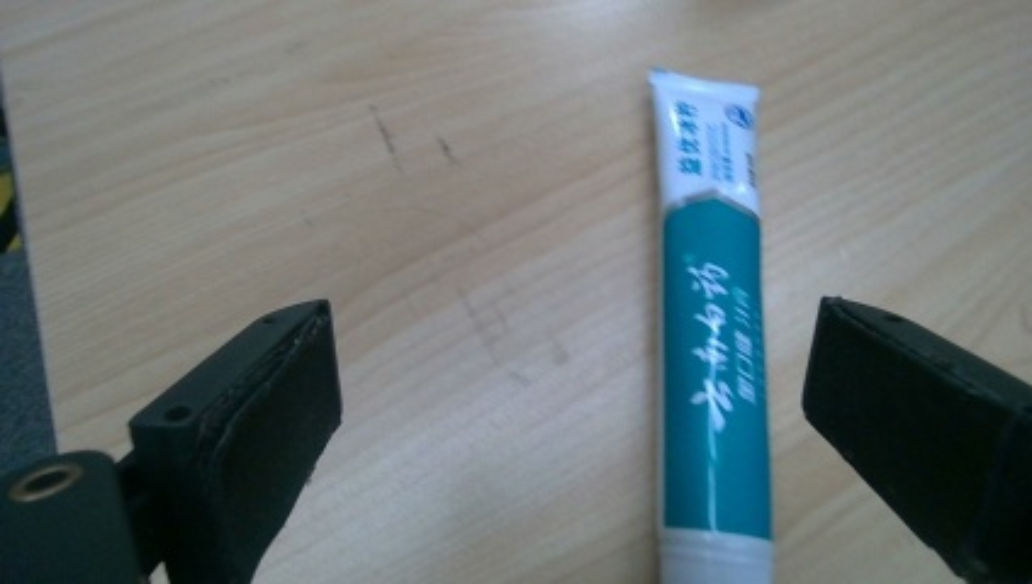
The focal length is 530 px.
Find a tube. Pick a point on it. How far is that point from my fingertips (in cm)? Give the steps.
Where the fingertips would meet: pixel (564, 322), depth ≈ 11.2 cm
Tube: pixel (714, 453), depth ≈ 14.2 cm
Forward = object depth − fingertip depth = 14.2 − 11.2 = 3.0 cm
Right of the fingertips ≈ 4.3 cm
Down from the fingertips ≈ 3.7 cm
Total distance = √(forward² + right² + down²) = √(3.0² + 4.3² + 3.7²) = 6.4 cm
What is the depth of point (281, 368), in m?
0.074
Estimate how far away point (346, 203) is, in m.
0.212
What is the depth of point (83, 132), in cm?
23.5
